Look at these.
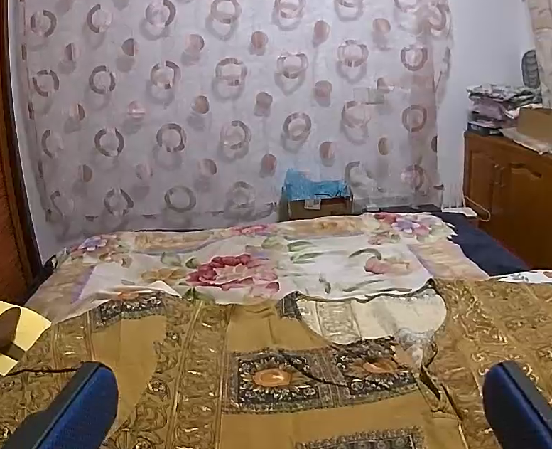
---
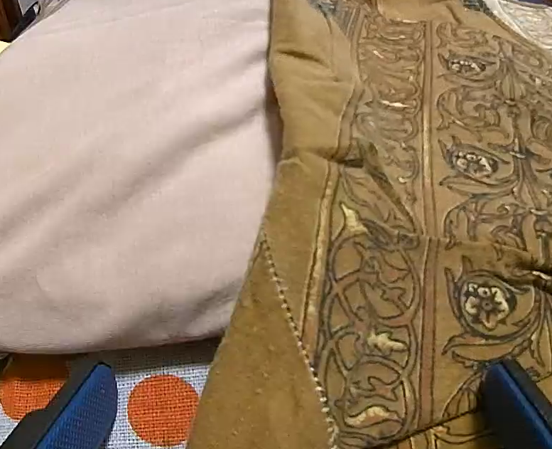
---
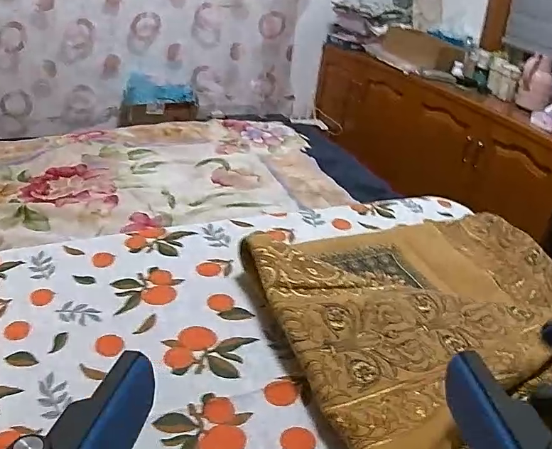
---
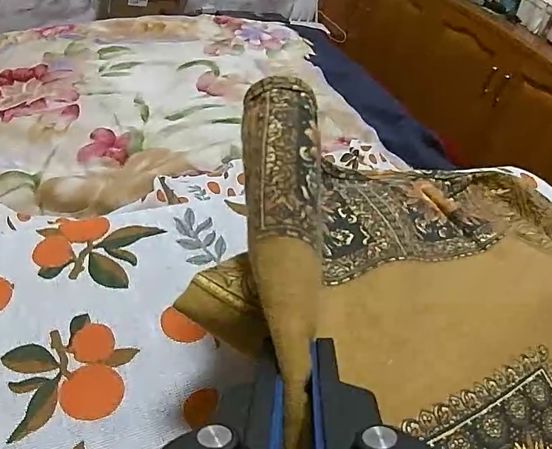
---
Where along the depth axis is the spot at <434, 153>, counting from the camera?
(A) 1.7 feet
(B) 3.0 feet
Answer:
(B) 3.0 feet
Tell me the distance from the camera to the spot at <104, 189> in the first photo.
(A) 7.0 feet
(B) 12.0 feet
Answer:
(A) 7.0 feet
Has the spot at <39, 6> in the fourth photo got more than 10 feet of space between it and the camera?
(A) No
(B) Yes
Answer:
(A) No
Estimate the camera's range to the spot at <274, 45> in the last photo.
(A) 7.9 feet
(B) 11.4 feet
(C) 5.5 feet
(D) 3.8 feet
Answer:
(D) 3.8 feet
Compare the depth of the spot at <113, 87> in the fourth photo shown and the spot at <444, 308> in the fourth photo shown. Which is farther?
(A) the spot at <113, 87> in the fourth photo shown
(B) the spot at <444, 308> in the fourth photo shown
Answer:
(A) the spot at <113, 87> in the fourth photo shown
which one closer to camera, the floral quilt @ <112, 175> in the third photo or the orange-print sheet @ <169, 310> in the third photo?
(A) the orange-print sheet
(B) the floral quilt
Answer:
(A) the orange-print sheet
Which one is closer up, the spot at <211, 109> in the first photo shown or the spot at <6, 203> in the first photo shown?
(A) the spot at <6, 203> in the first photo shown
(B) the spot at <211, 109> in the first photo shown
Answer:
(A) the spot at <6, 203> in the first photo shown
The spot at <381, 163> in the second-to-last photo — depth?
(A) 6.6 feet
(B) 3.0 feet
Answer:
(A) 6.6 feet
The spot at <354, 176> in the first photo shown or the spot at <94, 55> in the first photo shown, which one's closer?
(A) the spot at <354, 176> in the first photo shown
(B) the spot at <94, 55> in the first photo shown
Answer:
(B) the spot at <94, 55> in the first photo shown
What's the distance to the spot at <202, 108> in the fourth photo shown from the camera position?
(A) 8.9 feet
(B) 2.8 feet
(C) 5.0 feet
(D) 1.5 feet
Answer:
(B) 2.8 feet
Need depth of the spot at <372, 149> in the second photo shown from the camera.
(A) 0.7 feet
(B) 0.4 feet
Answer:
(B) 0.4 feet
